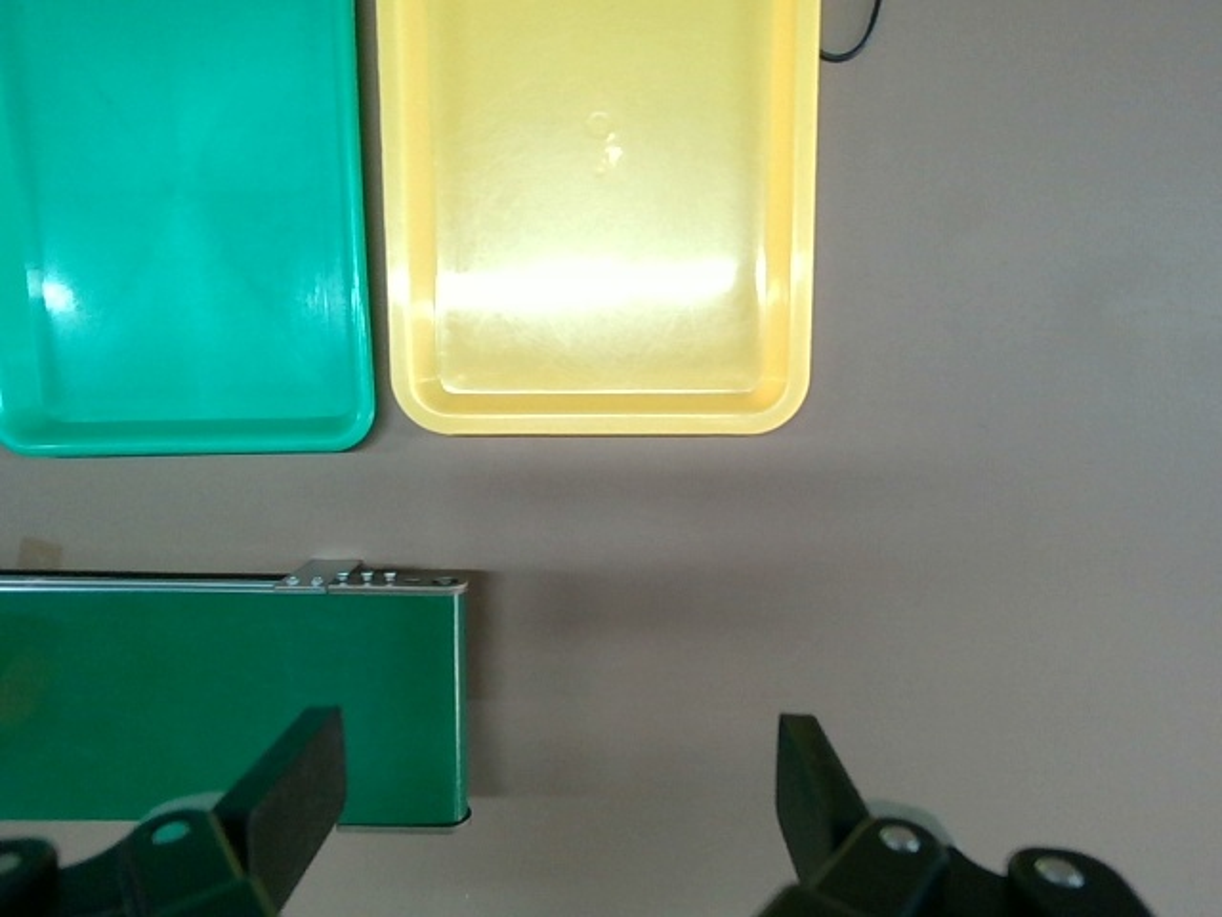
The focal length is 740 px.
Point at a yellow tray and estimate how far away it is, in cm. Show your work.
Pixel: (600, 161)
Endpoints: (386, 216), (812, 216)
Span in pixels = 812 - 386 = 426 px
True span ≈ 26.5 cm
Distance = focal length × true span / span in pixels = 740 × 26.5 / 426 = 46.0 cm
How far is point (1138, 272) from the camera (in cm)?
48.3
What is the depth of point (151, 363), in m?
0.492
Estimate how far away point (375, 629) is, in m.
0.446
